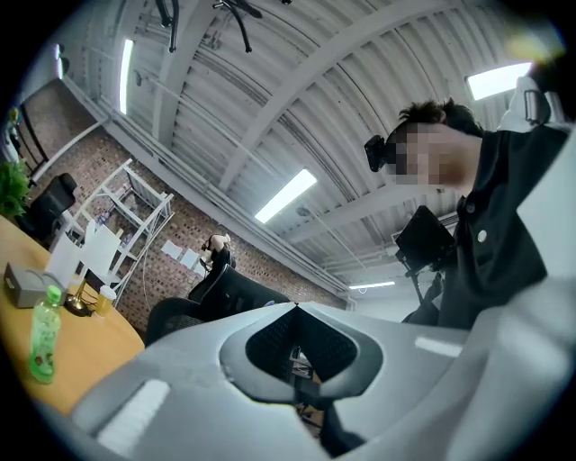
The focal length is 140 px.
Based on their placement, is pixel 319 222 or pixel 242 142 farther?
pixel 319 222

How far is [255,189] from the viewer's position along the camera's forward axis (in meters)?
2.34

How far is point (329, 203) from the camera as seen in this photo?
85.98 inches

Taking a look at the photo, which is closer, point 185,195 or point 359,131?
point 359,131

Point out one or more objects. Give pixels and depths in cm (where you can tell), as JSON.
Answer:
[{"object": "black office chair", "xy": [238, 293], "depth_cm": 35.7}, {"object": "wooden table", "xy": [85, 347]}, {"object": "green bottle", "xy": [43, 331]}, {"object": "ribbed metal ceiling", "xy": [296, 98]}, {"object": "lit strip light", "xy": [284, 194], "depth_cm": 157.1}, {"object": "white shelf", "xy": [135, 212]}]

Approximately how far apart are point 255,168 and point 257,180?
21.5 centimetres

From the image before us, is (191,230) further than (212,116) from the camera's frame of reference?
Yes

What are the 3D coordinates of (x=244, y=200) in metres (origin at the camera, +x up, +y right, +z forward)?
(0.656, -0.945, 2.629)

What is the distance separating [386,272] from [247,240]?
3.58 meters

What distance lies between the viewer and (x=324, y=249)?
3166 mm

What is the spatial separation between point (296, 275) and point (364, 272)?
1836 mm

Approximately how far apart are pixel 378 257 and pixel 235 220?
309.0 centimetres

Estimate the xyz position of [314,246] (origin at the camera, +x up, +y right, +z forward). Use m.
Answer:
(-0.318, 0.549, 3.148)

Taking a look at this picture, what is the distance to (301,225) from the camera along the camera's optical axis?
2.78 m

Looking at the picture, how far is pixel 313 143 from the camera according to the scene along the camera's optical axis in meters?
1.52

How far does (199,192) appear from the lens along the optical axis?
2.31 metres

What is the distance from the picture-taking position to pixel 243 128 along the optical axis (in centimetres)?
156.5

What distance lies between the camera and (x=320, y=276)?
3.55 meters
